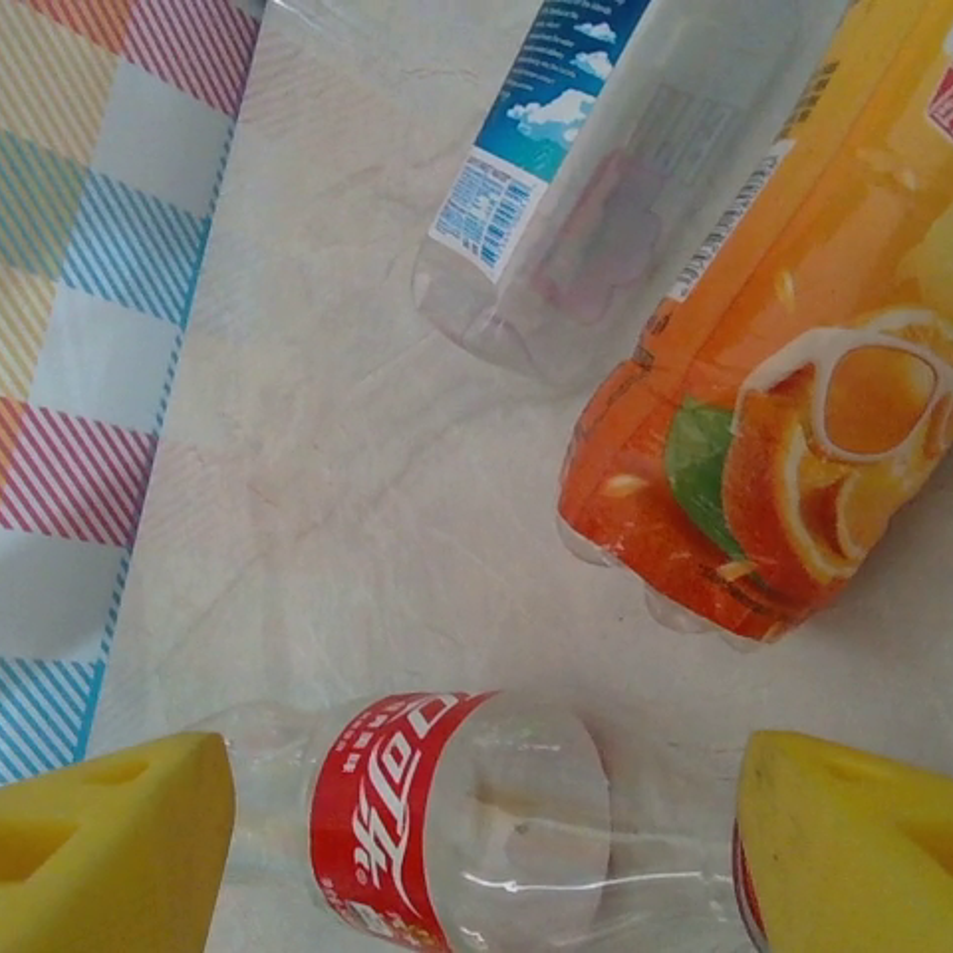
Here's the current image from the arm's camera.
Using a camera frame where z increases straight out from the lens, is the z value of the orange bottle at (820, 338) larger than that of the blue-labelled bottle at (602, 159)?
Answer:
no
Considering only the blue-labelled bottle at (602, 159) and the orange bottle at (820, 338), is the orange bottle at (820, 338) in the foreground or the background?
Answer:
the foreground
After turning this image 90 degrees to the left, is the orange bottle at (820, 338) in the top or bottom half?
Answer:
top
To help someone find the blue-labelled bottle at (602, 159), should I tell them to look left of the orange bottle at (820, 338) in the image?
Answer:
yes
